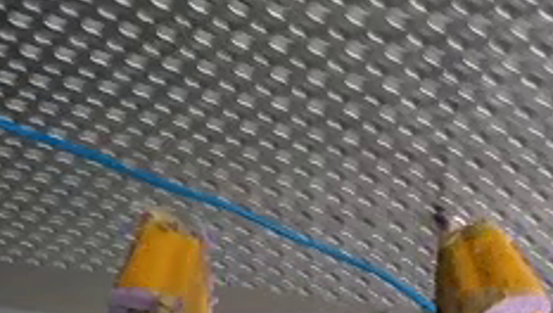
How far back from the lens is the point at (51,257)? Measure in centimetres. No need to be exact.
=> 54 cm
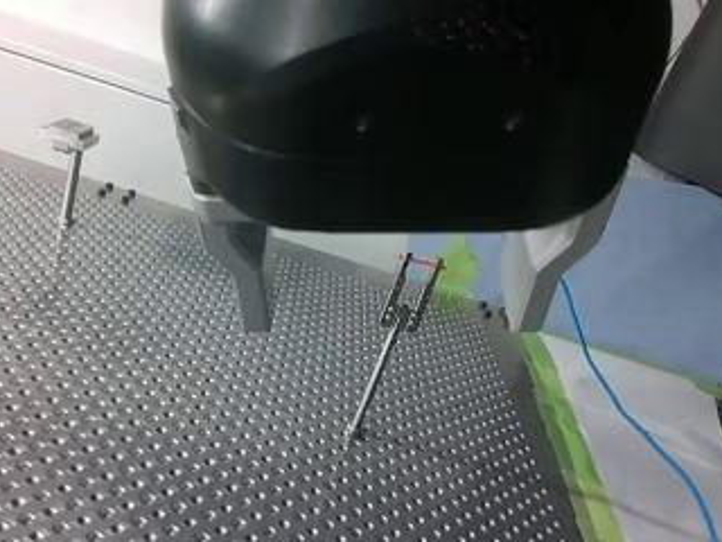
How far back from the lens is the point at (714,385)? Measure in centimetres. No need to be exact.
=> 100 cm
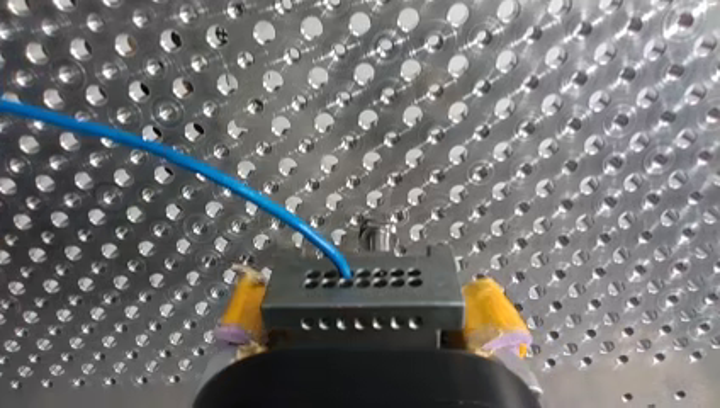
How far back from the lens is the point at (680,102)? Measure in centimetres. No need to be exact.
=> 22 cm
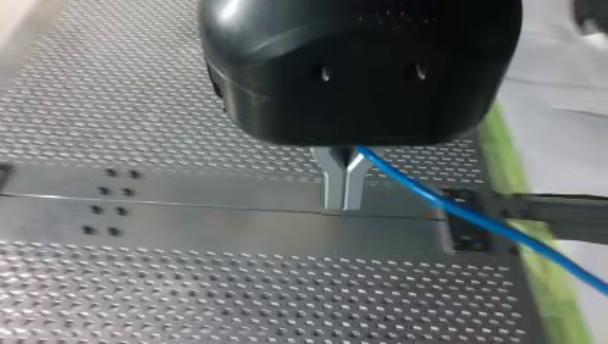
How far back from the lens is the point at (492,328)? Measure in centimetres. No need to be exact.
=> 49 cm
